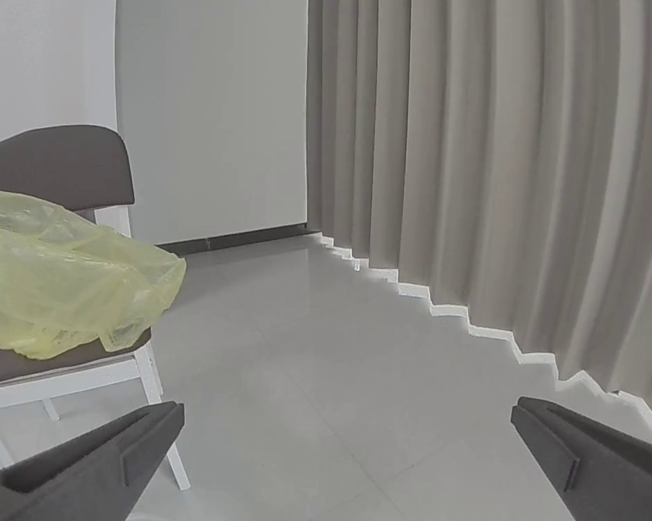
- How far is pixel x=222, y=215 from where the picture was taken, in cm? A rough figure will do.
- Roughly 220 cm.
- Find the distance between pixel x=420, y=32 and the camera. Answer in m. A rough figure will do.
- Roughly 1.29 m.
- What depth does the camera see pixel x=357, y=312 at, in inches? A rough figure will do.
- Roughly 61 in.
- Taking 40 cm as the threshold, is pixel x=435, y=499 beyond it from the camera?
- Yes.
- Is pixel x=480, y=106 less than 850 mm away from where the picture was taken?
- No.
